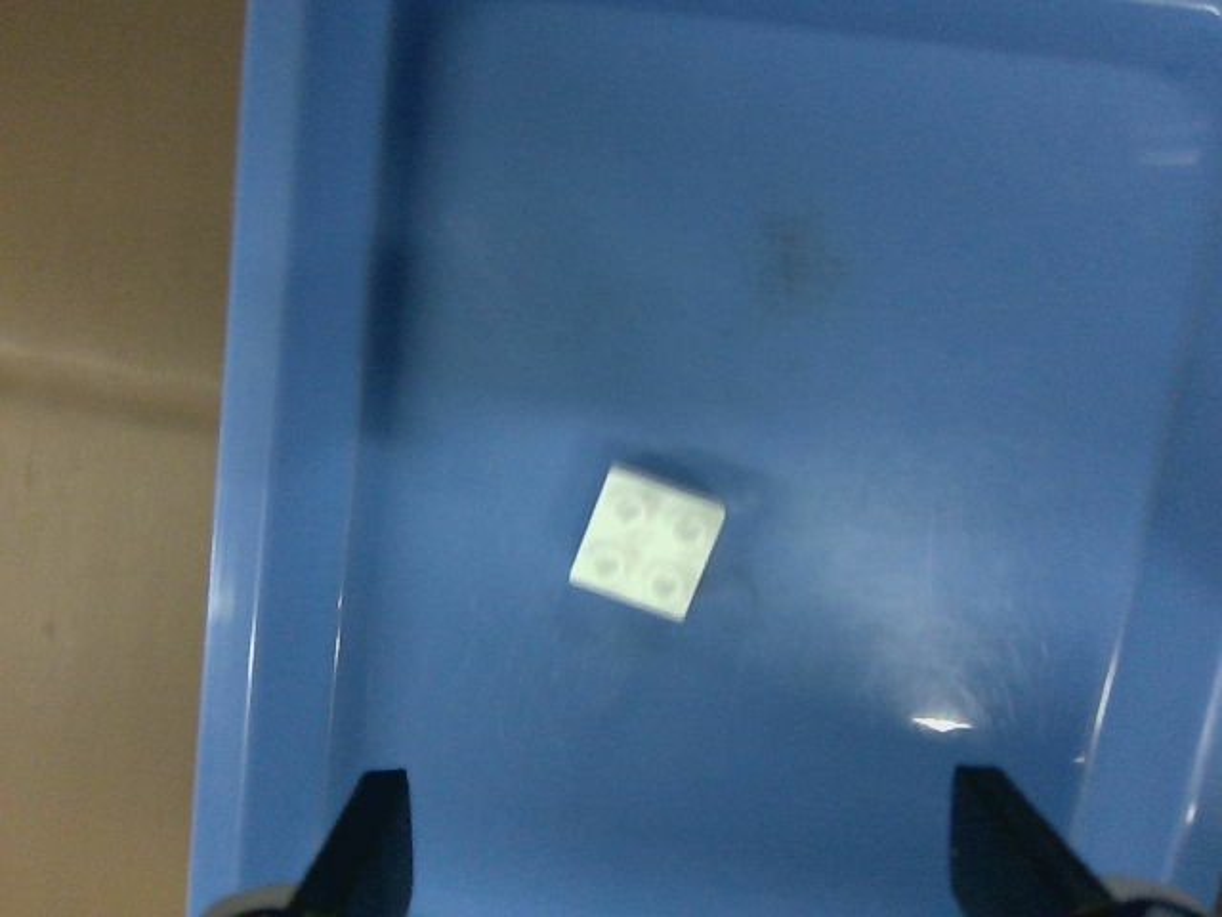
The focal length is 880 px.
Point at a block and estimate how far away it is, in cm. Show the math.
Position in the image: (650, 541)
Edges: (589, 521), (707, 566)
Size in pixels = sqrt((707 - 589)^2 + (566 - 521)^2) = 126 px
True size ≈ 3.8 cm
Depth = focal length * true size / size in pixels = 880 * 3.8 / 126 = 26.5 cm
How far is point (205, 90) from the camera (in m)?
0.270
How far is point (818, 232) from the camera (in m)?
0.264
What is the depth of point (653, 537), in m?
0.265
